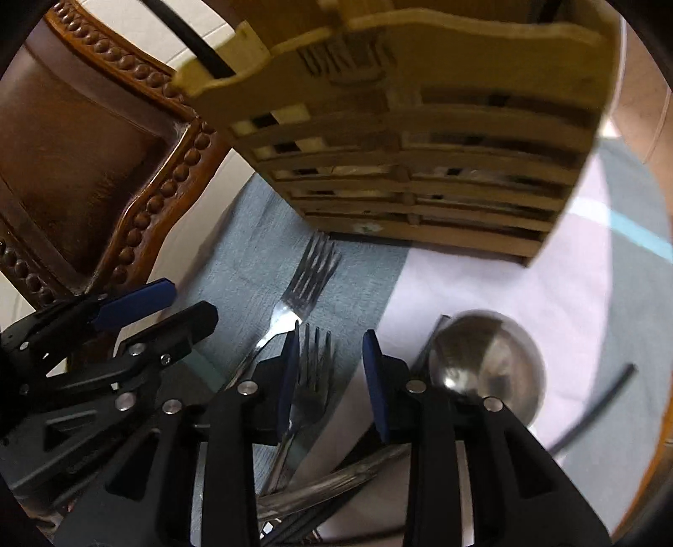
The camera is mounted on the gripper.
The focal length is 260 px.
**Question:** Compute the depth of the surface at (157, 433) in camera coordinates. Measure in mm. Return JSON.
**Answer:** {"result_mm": 51}

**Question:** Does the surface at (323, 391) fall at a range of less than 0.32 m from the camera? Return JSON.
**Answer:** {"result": true}

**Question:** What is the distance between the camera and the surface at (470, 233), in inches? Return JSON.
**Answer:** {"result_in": 4.3}

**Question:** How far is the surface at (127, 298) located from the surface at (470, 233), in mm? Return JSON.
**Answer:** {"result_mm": 178}

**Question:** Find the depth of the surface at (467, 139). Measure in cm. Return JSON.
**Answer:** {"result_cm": 6.3}

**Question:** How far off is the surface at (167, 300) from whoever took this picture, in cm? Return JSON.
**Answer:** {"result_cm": 13.1}

